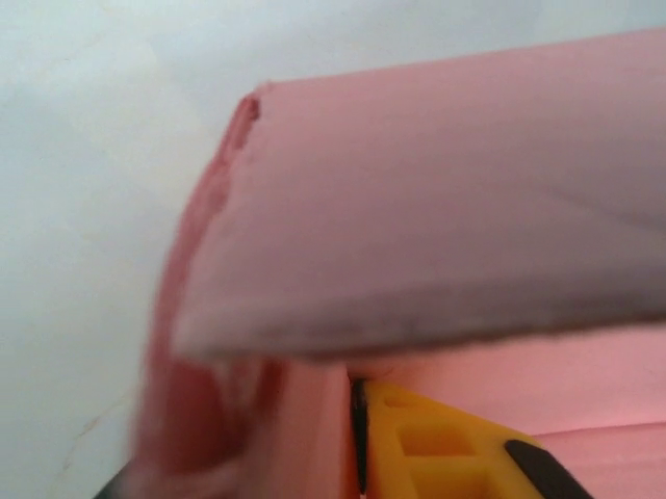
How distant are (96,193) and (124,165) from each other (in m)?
0.017

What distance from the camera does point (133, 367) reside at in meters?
0.145

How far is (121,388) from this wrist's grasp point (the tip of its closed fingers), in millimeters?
92

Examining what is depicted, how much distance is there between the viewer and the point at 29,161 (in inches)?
7.15

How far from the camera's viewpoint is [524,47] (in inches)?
6.79

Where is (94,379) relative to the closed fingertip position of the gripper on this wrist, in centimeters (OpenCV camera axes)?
(-8.7, 1.2, 5.1)

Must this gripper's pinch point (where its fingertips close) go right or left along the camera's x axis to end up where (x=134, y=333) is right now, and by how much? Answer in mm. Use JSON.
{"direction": "left", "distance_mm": 74}

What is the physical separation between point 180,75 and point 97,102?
0.041 metres

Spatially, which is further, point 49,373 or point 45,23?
point 45,23

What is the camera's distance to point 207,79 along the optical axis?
186 millimetres

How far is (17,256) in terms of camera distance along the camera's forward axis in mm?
166

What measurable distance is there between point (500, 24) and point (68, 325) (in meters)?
0.216

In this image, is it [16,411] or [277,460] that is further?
[16,411]

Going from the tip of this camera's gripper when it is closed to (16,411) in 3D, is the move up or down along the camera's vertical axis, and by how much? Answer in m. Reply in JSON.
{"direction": "down", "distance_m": 0.023}

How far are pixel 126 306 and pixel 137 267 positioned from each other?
0.015m

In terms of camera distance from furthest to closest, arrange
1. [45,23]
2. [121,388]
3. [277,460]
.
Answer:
[45,23]
[121,388]
[277,460]

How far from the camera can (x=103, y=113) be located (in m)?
0.186

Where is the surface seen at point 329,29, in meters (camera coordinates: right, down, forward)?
(-0.002, -0.101, 0.187)

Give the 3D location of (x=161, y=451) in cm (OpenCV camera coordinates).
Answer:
(-2.6, 3.1, 6.2)

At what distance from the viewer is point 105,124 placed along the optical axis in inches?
7.24

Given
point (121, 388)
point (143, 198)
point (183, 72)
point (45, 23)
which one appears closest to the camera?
point (121, 388)

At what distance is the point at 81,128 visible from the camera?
7.27 inches

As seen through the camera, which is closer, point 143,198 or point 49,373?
point 49,373

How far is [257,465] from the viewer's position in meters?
0.059

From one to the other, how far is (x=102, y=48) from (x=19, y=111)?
5.0 centimetres

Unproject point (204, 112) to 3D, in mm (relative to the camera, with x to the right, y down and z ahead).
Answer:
(-57, -60, 179)

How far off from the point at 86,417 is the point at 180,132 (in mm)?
117
